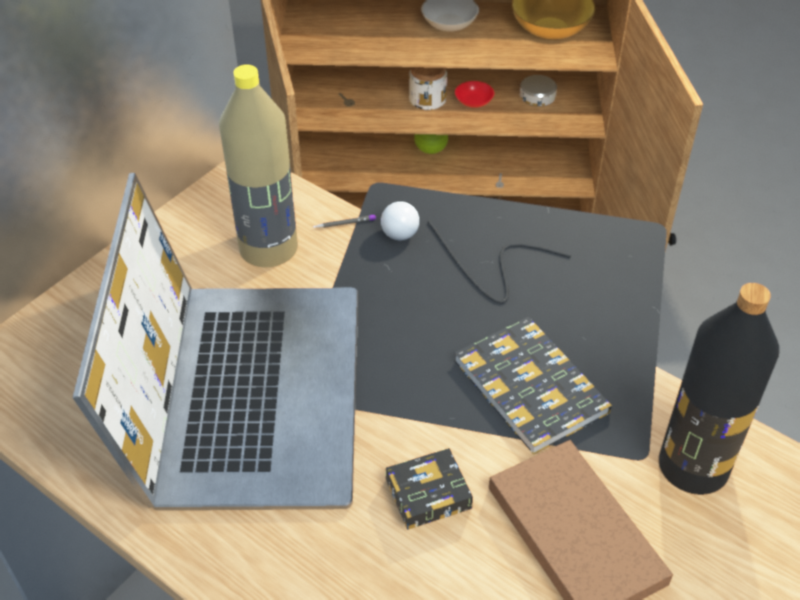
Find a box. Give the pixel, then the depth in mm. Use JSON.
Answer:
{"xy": [428, 488], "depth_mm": 1256}

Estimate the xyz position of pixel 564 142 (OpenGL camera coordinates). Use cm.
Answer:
(41.7, 39.9, -268.0)

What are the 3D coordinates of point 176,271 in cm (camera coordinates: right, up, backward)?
(-30.6, 3.9, -144.6)

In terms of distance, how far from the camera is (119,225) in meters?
1.28

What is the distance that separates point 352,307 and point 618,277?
0.39 m

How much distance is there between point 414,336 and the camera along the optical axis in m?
1.45

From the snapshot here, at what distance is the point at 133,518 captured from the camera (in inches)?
49.67

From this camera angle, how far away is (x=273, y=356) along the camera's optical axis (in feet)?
4.64

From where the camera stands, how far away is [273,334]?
1440mm

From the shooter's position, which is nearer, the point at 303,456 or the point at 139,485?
the point at 139,485

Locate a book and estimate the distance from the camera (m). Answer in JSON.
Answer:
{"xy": [532, 384], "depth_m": 1.375}

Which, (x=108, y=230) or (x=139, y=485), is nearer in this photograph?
(x=139, y=485)

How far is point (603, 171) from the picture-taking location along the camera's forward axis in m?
2.46

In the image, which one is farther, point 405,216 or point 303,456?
point 405,216

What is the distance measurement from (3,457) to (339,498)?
43.7 cm

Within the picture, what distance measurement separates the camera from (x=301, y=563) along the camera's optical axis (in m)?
1.22

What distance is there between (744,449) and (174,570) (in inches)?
28.01

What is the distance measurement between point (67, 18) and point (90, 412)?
1.704 ft

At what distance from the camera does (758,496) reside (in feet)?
4.20
